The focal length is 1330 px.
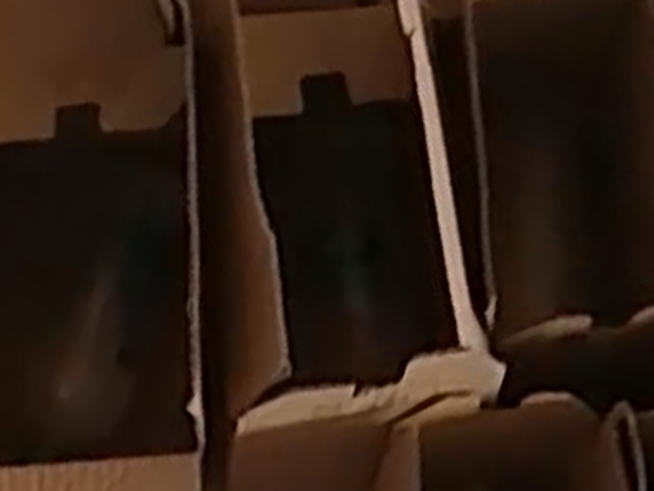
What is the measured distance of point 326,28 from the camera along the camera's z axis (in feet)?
2.427

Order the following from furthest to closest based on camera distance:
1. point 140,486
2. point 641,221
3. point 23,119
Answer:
point 641,221
point 23,119
point 140,486

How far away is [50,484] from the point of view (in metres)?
0.615

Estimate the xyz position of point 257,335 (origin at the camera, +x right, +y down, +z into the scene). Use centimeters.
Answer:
(-3.3, 4.1, 62.3)

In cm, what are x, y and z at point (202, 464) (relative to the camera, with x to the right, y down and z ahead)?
(-5.8, 10.1, 62.5)

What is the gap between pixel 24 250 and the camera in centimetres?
77.9

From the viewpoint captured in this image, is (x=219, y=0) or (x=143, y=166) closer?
(x=219, y=0)

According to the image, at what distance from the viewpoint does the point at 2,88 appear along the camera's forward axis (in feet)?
2.272

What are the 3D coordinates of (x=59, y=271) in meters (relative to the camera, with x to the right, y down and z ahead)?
(-0.158, 0.015, 0.780)

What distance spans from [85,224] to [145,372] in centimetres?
9.5

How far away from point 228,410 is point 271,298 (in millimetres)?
55

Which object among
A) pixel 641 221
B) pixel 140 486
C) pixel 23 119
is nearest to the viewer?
pixel 140 486

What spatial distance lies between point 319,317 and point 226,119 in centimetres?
22.0

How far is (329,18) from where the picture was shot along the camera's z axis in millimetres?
737

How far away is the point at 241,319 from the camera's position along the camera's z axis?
24.79 inches

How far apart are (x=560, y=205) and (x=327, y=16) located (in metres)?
0.189

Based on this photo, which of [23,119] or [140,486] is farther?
[23,119]

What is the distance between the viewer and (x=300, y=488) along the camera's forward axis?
2.538 feet

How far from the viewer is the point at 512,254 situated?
83.7cm

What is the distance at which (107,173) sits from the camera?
31.32 inches

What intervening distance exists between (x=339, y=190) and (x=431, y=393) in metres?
0.242

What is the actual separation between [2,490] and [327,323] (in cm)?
27.2

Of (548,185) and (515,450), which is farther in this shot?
(548,185)
